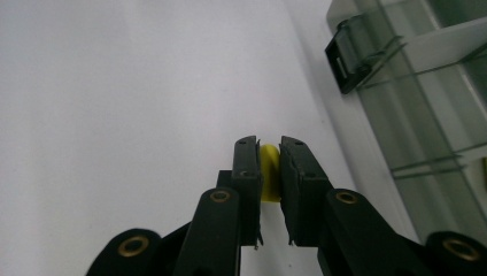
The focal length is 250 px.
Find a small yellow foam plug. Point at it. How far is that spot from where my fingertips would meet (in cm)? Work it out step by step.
Where the fingertips would meet: at (262, 152), depth ≈ 11.2 cm
Small yellow foam plug: at (269, 152), depth ≈ 9.2 cm
Ahead = object depth − fingertip depth = 9.2 − 11.2 = -2.0 cm
Right of the fingertips ≈ 0.1 cm
Down from the fingertips ≈ -0.1 cm
Total distance = √(ahead² + right² + down²) = √((-2.0)² + 0.1² + (-0.1)²) = 2.0 cm
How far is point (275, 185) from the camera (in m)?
0.090
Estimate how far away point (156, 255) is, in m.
0.052
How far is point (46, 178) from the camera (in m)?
0.127
